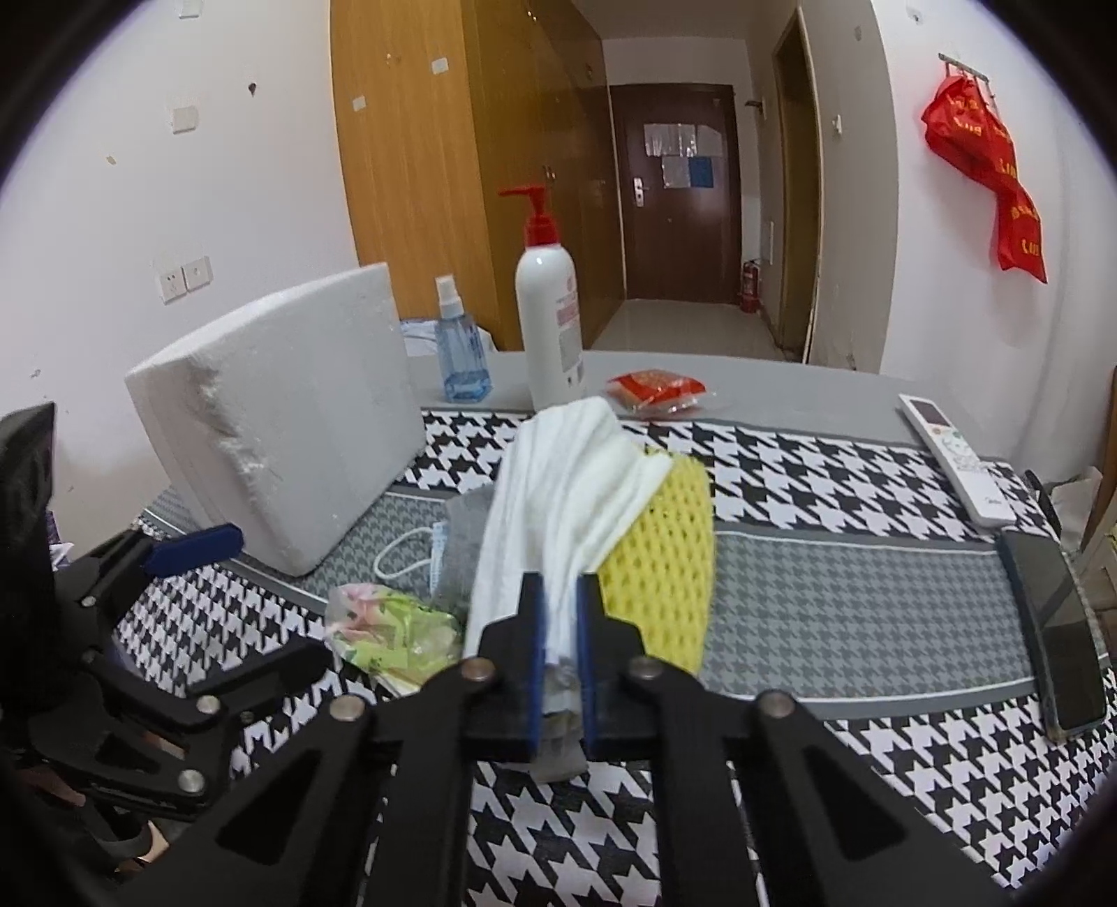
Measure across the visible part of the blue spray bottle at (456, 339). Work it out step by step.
True span ≈ 4.3 cm
Edges: (437, 343), (480, 335)
Span in the image = sqrt((480 - 437)^2 + (343 - 335)^2) = 44 px
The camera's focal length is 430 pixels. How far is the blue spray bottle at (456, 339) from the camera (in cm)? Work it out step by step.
Distance from the camera = focal length * true span / span in the image = 430 * 4.3 / 44 = 42.0 cm
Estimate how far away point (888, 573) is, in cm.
19.2
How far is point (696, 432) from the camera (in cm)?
33.1
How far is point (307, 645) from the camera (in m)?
0.113
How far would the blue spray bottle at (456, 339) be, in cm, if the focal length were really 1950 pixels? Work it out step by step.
Distance from the camera = focal length * true span / span in the image = 1950 * 4.3 / 44 = 190.6 cm
